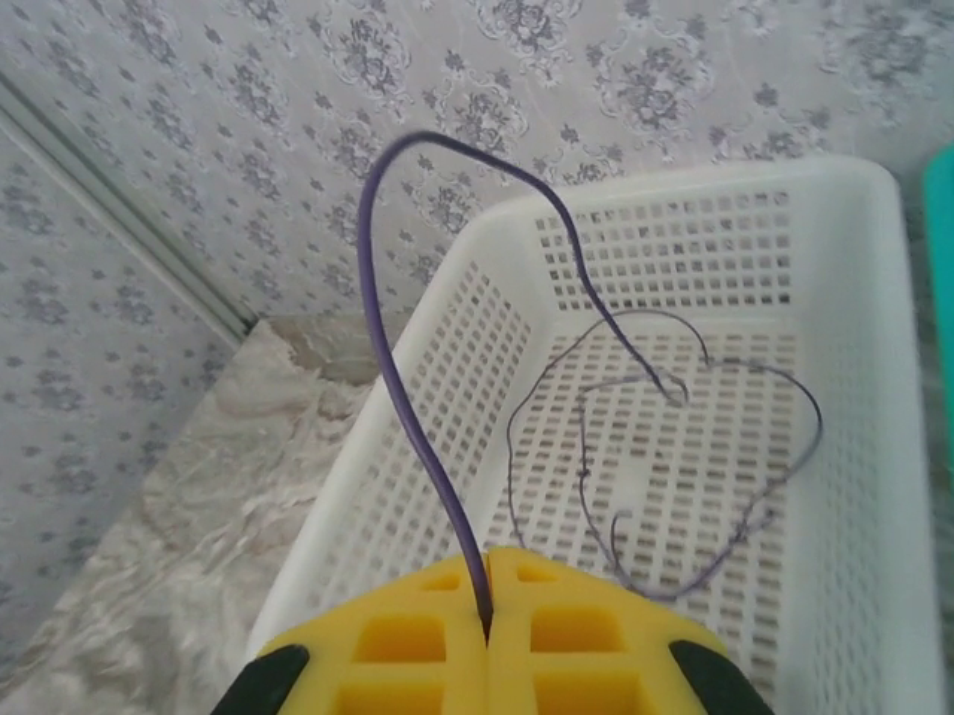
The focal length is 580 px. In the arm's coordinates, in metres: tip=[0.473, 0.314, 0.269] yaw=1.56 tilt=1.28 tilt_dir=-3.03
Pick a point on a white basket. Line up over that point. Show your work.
White basket: pixel (780, 256)
Spot straight below the gripper: below the image
Error right in the image ≈ 0.126 m
Error up in the image ≈ 0.259 m
Image right, in the arm's axes = (cos(yaw), sin(yaw)) = (cos(1.56), sin(1.56)) = (0.011, 1.000)
Image up, in the arm's axes = (-sin(yaw), cos(yaw)) = (-1.000, 0.011)
Move = error right × image right + error up × image up = 0.126 × (0.011, 1.000) + 0.259 × (-1.000, 0.011) = (-0.258, 0.129) m
Target = tip + move = (0.473, 0.314) + (-0.258, 0.129) = (0.215, 0.443) m
Distance to move = √((-0.258)² + 0.129²) = 0.288 m
Lined up already (within 0.02 m)? 0.288 ≥ 0.02, so no
